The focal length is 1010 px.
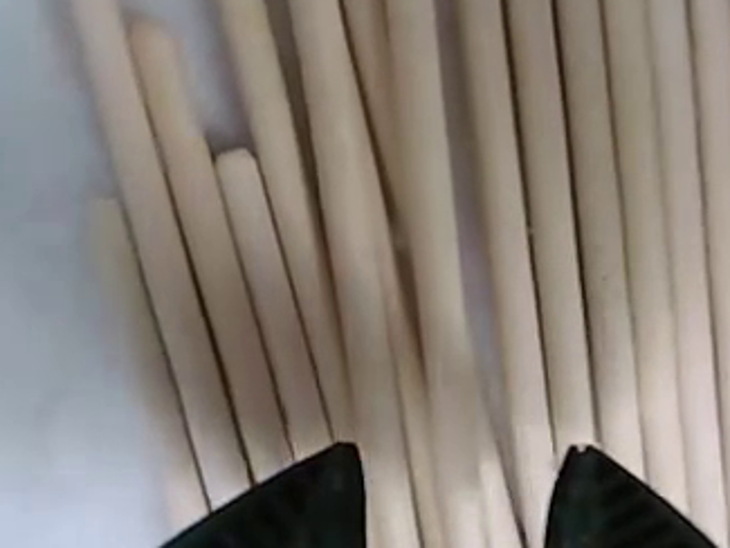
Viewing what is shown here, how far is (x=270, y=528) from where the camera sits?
0.372ft

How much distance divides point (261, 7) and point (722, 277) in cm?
7.7

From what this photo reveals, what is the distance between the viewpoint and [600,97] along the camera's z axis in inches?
5.56

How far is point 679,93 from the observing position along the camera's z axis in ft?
0.469

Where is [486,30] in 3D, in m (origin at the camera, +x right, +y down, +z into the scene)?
(0.016, -0.032, 0.135)

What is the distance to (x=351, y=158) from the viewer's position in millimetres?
135

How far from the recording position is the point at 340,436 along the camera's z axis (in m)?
0.143

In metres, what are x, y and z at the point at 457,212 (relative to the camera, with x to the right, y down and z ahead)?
(0.013, -0.009, 0.143)

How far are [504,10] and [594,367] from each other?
0.174 feet

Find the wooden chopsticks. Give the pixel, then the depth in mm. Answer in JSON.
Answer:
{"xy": [459, 227], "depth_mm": 143}

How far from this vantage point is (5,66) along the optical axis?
130 mm

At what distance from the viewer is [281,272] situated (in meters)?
0.138

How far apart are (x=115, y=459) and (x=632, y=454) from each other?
0.247ft

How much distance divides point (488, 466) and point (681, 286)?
0.039 m

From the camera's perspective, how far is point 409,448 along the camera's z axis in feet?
0.473
